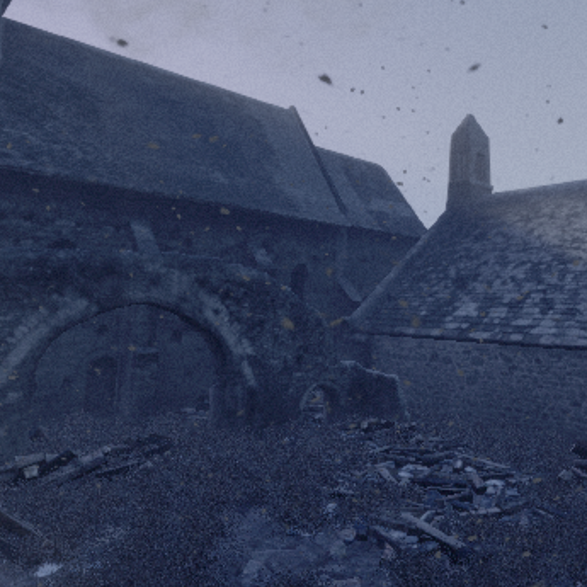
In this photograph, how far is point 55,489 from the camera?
10880 mm

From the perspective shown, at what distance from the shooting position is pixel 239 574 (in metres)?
7.95

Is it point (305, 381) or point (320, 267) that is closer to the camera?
point (305, 381)

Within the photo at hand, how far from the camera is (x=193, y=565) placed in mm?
7497

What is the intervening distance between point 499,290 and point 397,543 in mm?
11736

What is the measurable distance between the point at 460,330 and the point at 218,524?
35.3 feet

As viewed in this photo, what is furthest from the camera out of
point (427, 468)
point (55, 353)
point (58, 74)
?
point (58, 74)

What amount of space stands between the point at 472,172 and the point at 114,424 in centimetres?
1774

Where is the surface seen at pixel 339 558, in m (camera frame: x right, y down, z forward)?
(0.73, 3.82, 8.29)

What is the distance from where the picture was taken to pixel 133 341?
1715 centimetres

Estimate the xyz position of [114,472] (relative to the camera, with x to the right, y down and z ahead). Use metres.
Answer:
(-3.33, 3.38, 11.51)

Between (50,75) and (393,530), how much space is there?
1805 centimetres

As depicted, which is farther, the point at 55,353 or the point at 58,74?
the point at 58,74

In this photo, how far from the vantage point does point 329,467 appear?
11.5 meters

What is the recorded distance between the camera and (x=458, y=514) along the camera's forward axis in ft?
28.9

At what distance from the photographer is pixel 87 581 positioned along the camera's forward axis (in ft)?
23.8

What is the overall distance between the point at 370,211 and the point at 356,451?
14947mm

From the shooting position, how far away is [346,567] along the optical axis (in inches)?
312

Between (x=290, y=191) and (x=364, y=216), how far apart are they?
168 inches

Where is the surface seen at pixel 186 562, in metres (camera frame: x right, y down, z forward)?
(-1.29, 3.39, 7.59)

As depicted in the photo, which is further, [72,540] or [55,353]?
[55,353]

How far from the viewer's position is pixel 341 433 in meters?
15.6

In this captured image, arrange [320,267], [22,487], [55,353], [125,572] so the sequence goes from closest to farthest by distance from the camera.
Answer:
[125,572] < [22,487] < [55,353] < [320,267]
